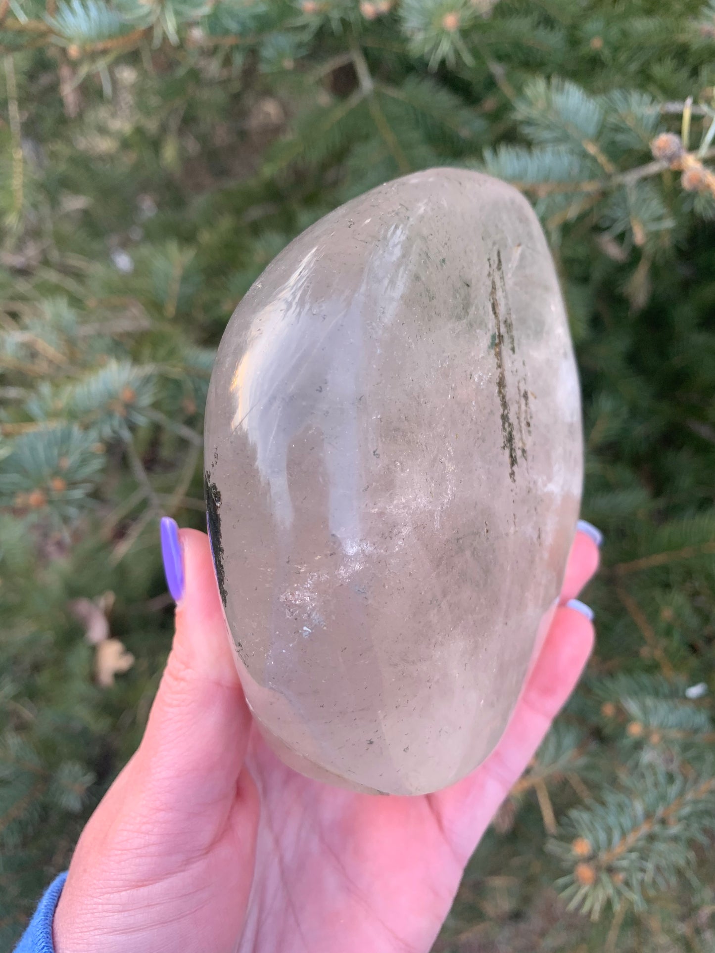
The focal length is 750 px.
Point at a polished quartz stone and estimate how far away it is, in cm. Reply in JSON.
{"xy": [397, 478], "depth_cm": 14.5}
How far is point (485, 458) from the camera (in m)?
0.162
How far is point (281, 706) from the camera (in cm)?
15.1
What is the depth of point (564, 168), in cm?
19.0
